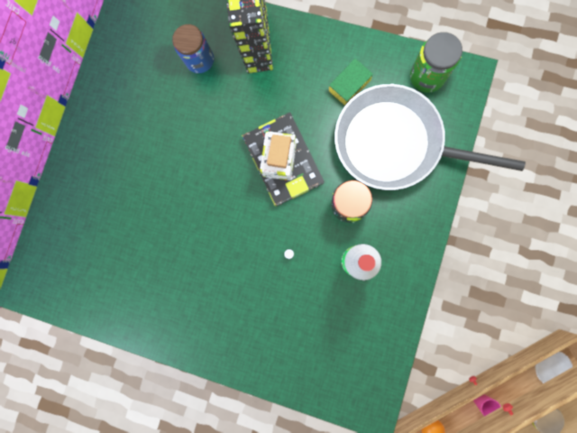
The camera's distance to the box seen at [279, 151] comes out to 86 cm.
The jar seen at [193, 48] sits 91 cm from the camera.
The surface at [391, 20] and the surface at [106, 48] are 117 cm apart.
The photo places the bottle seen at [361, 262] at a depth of 72 cm.
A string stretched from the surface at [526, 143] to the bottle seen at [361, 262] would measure 124 cm.
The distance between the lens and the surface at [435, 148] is 92 cm.
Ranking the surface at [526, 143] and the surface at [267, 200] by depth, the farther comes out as the surface at [526, 143].
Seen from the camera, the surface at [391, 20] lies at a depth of 169 cm.
